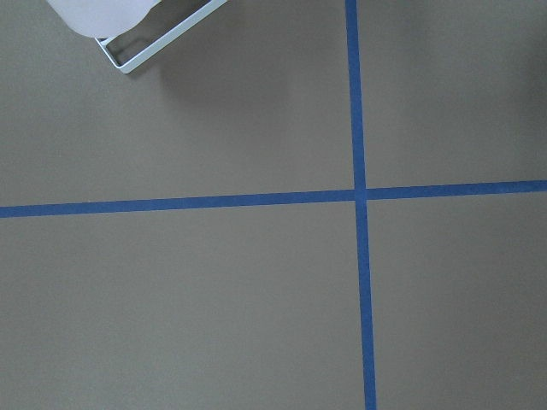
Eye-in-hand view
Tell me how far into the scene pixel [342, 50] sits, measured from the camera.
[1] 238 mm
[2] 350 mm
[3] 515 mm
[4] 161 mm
[2]
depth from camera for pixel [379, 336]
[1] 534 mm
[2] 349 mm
[2]
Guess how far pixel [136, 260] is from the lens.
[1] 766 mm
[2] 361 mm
[2]
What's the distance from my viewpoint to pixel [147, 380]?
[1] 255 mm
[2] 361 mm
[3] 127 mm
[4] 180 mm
[2]
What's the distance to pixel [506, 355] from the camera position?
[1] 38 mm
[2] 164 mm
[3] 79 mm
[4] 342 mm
[4]
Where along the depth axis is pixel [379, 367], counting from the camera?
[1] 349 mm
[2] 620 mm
[1]
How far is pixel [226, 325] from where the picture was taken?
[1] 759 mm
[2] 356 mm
[2]
